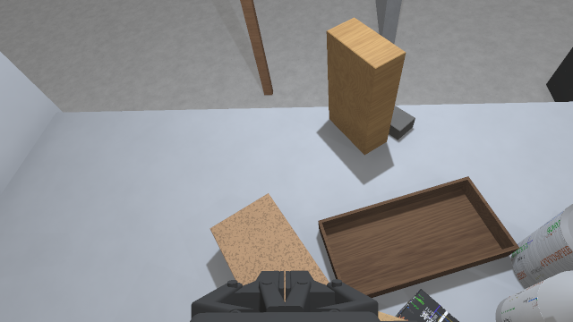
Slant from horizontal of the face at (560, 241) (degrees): 89°
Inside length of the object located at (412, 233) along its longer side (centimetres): 20 cm
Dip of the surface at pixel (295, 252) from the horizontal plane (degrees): 0°
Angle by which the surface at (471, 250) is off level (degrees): 0°
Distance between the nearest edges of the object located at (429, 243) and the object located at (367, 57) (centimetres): 10 cm
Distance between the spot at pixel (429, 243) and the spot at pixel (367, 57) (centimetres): 25 cm
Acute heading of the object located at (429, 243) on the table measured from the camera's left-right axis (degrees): 14°
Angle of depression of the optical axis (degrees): 55°
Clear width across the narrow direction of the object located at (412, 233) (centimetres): 9 cm
